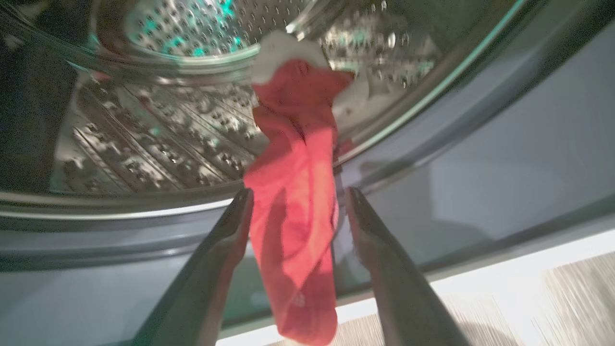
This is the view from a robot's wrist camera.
Give me the range from the camera to the spot at pixel (166, 257).
=> about 6.3 inches
What's the camera's distance to the spot at pixel (305, 227)?
=> about 5.1 inches
From the camera's point of view, is the spot at pixel (97, 275) more than 10 inches away? (yes/no)
=> no
The spot at pixel (132, 239) or the spot at pixel (264, 237), farther from camera?
=> the spot at pixel (132, 239)
For this image, determine the depth of the spot at pixel (84, 203).
=> about 6.3 inches
Let me check the distance from the spot at pixel (84, 203) to the spot at pixel (305, 227).
=> about 6.3 inches
